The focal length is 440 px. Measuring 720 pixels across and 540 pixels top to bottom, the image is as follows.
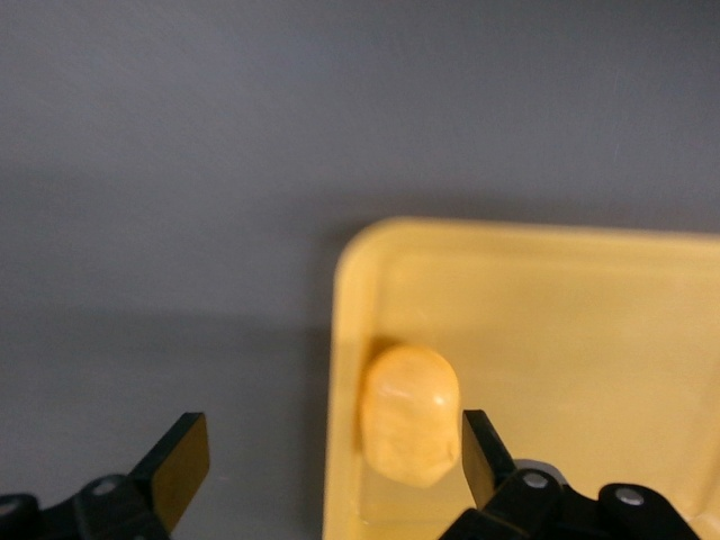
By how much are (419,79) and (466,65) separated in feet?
0.085

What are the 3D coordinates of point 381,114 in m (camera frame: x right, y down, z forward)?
(0.010, -0.086, 0.232)

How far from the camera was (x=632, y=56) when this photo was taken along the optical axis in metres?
0.231

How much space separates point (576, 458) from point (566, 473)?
0.045ft

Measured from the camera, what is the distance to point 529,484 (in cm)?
10.4

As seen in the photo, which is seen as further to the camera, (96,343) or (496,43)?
(96,343)

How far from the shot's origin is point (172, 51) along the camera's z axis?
0.708ft

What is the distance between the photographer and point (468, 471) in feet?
0.466

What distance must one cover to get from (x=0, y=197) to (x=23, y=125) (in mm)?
42

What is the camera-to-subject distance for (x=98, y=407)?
0.281m

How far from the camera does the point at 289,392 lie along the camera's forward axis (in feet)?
0.941

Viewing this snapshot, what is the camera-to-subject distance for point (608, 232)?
0.862 feet

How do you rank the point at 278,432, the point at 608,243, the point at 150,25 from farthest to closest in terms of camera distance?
the point at 278,432
the point at 608,243
the point at 150,25

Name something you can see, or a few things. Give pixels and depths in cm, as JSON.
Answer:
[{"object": "tray", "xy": [561, 326], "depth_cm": 27.7}]

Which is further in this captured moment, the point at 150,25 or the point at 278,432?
the point at 278,432

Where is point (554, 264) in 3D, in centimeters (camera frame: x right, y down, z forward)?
(11.5, -0.6, 26.3)

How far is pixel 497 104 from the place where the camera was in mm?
235

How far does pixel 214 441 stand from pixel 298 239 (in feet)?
0.510
